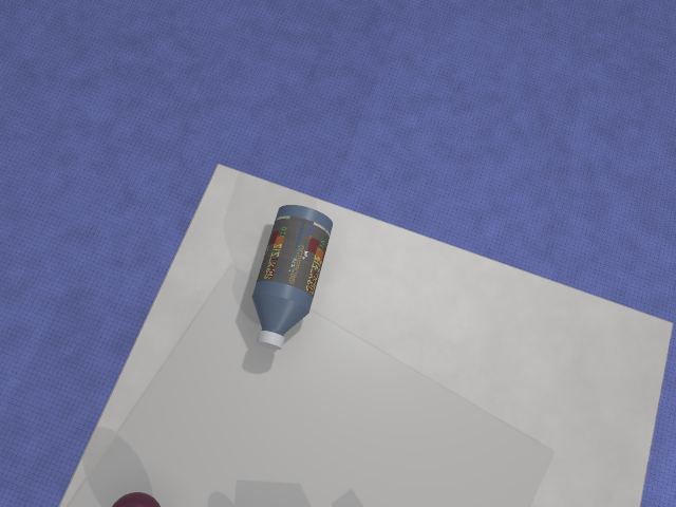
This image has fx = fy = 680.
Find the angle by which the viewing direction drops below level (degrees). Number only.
70
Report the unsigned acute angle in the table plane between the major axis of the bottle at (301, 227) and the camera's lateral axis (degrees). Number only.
76
